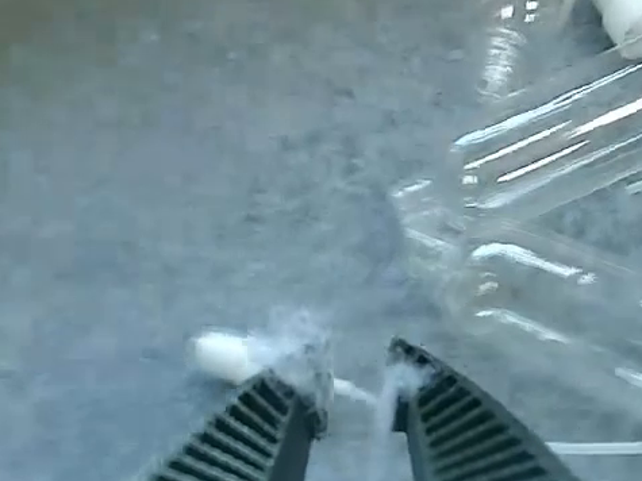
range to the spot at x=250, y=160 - 271 mm
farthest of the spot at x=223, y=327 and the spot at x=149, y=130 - the spot at x=149, y=130
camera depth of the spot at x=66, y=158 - 310 mm
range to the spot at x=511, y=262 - 212 mm
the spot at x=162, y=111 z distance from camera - 302 mm
